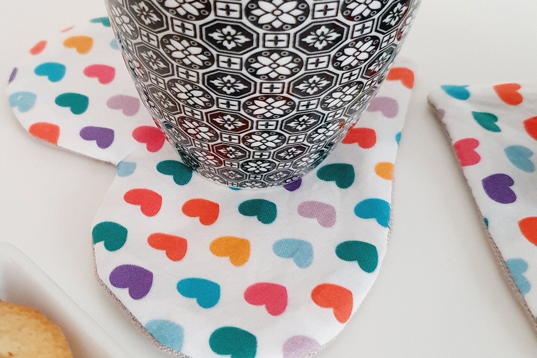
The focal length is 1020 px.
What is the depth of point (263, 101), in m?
0.21
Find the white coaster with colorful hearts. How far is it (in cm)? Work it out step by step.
Position in the image: (214, 228)
Endpoints: (8, 89), (362, 300)
Span in pixels = sqrt((362 - 8)^2 + (300 - 89)^2) = 412 px
Actual span: about 9.5 cm
Distance = focal length * actual span / span in pixels = 1020 * 9.5 / 412 = 23.5 cm
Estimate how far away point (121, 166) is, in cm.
25.2
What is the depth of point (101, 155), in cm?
25.6
